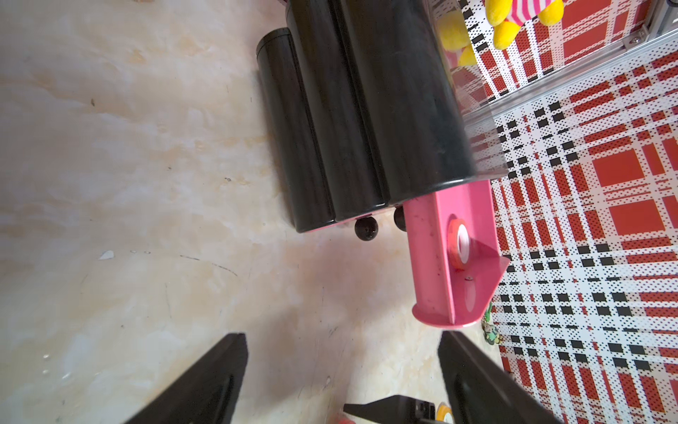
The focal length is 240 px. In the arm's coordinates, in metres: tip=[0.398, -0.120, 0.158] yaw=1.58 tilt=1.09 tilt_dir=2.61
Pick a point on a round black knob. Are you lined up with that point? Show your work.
Round black knob: at (365, 228)
Spot straight below the gripper: (215, 330)
Gap right in the picture ≈ 0.145 m
Gap up in the picture ≈ 0.105 m
Picture right, in the arm's axes = (cos(yaw), sin(yaw)) = (cos(1.58), sin(1.58)) = (-0.009, 1.000)
Picture up, in the arm's axes = (-sin(yaw), cos(yaw)) = (-1.000, -0.009)
Move = gap right × picture right + gap up × picture up = 0.145 × (-0.009, 1.000) + 0.105 × (-1.000, -0.009) = (-0.106, 0.144) m
Target = tip + move = (0.398, -0.120) + (-0.106, 0.144) = (0.292, 0.024) m
Distance to move = √((-0.106)² + 0.144²) = 0.179 m
Lined up (within 0.02 m)? 0.179 ≥ 0.02, so no
